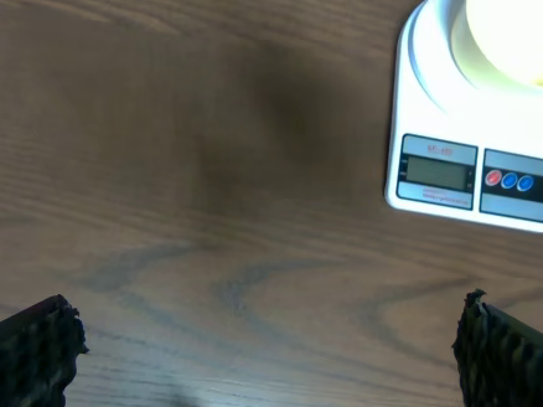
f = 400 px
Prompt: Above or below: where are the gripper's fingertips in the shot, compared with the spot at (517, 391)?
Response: above

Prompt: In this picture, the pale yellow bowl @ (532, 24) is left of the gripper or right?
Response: right

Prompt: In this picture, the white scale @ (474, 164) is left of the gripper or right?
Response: right

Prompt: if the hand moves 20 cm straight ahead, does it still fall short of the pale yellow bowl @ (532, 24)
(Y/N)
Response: Y

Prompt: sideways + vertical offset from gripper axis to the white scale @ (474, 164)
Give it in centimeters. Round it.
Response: 17 cm to the right, 6 cm down

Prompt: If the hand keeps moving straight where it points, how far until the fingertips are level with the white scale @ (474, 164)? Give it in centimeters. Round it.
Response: 24 cm

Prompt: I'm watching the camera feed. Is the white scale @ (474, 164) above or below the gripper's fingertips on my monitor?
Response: above

